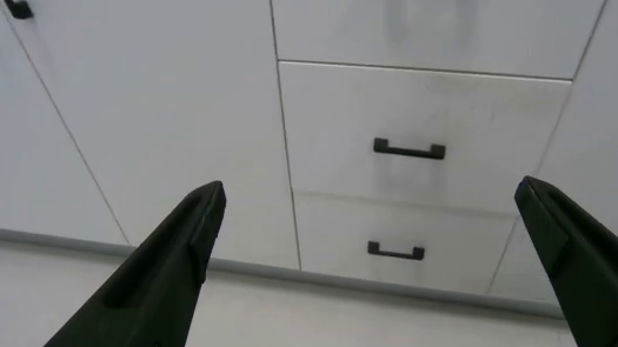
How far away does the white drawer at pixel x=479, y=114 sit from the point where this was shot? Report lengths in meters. 0.504m
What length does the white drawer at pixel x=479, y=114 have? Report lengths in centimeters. 35.7cm
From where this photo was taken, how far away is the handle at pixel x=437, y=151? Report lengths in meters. 0.534m
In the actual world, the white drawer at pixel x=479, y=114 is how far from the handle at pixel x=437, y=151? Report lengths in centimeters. 7.1cm
